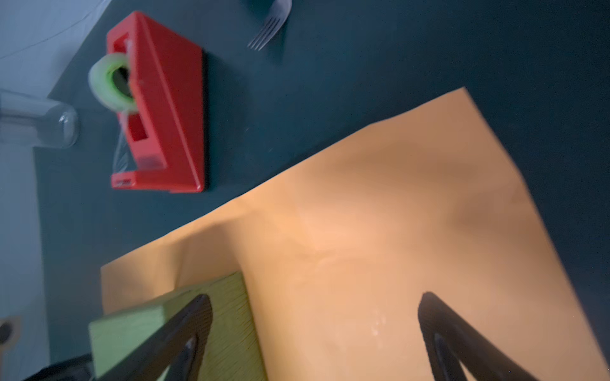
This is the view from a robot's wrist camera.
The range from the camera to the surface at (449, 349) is 3.0 in.
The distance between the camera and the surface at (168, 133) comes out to 8.2 in.
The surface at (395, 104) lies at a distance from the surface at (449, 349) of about 5.2 in.
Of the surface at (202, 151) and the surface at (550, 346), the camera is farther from the surface at (202, 151).
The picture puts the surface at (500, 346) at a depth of 4.8 in.
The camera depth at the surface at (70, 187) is 17.9 in.
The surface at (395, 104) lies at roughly 5.9 in from the camera.
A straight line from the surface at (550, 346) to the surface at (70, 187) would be 28.8 in long.
